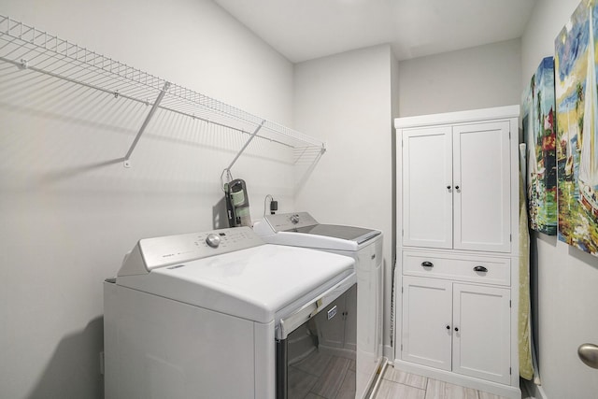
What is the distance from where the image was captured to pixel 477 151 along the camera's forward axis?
7.24 ft

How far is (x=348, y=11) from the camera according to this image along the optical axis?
212 centimetres

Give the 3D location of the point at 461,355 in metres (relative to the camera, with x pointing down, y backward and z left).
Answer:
(1.15, -2.20, -1.19)

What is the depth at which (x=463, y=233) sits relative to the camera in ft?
7.35

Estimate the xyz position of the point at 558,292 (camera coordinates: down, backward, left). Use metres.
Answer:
(0.49, -1.60, -1.38)

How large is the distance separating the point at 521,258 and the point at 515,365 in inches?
28.8

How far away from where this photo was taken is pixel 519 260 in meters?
2.08

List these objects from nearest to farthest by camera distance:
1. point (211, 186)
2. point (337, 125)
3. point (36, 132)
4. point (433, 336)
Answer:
point (36, 132) → point (211, 186) → point (433, 336) → point (337, 125)

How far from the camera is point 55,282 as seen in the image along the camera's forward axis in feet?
3.89

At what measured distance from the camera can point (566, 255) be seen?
1.45 metres

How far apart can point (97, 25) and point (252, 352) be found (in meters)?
1.50

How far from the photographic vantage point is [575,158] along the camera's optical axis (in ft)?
3.79

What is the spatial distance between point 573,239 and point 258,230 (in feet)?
5.28

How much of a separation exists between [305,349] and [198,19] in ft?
6.36

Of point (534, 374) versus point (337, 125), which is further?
point (337, 125)

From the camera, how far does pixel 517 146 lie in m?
2.09

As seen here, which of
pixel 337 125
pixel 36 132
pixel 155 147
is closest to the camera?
pixel 36 132

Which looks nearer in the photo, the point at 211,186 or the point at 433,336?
the point at 211,186

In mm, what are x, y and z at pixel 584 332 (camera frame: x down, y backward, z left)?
(550, -1242, -1184)

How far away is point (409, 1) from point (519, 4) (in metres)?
0.75

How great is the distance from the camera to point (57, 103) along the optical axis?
1.20 meters

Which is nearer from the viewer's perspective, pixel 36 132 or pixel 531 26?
pixel 36 132

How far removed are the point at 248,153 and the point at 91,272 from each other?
4.20 ft
